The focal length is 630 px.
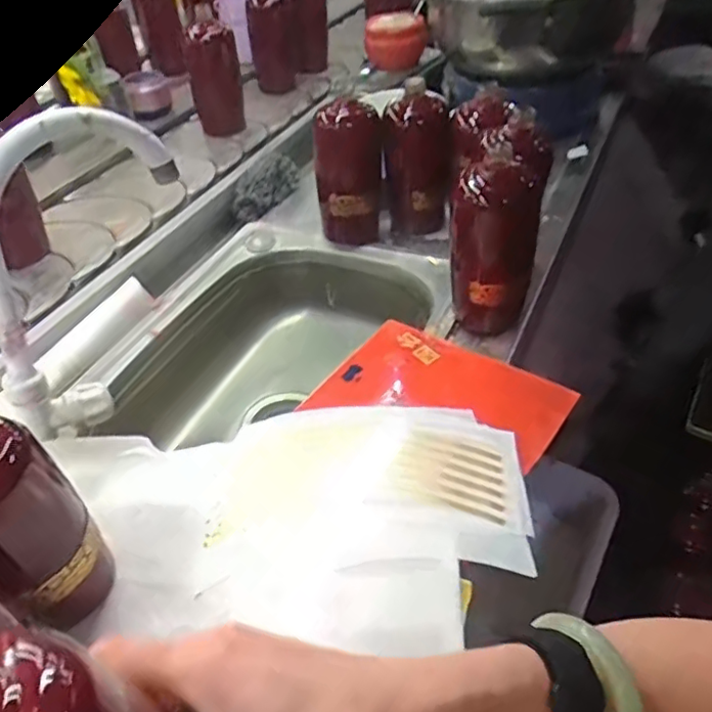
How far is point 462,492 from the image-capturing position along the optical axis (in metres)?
0.519

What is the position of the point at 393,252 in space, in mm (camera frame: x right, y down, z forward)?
(48, -134, 809)

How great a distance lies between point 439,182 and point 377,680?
0.626 m

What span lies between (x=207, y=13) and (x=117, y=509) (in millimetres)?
787

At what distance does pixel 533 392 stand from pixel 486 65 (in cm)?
65.0

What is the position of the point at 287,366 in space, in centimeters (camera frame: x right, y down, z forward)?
(-8.8, 1.4, 81.4)

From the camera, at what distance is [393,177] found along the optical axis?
79.9 centimetres

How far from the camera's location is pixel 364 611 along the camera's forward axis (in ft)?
1.496

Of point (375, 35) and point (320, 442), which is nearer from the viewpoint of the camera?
point (320, 442)

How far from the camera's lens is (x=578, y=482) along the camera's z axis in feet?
3.449

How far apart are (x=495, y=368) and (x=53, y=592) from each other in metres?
0.421

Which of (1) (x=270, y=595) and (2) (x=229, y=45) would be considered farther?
(2) (x=229, y=45)

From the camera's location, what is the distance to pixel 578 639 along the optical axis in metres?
0.307

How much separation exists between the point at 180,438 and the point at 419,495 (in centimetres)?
36.2

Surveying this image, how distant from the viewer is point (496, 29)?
0.918 metres

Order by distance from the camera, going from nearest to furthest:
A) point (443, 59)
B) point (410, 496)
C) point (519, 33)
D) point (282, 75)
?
point (410, 496) → point (519, 33) → point (443, 59) → point (282, 75)

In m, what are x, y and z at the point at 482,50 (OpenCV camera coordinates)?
(0.195, -0.471, 0.966)

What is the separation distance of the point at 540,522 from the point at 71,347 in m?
0.825

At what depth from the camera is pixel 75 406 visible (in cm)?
57.2

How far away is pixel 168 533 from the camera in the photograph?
511 millimetres

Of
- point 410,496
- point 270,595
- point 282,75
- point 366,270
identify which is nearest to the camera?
point 270,595

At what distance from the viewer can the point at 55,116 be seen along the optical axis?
1.556 feet

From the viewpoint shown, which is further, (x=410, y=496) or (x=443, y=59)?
(x=443, y=59)
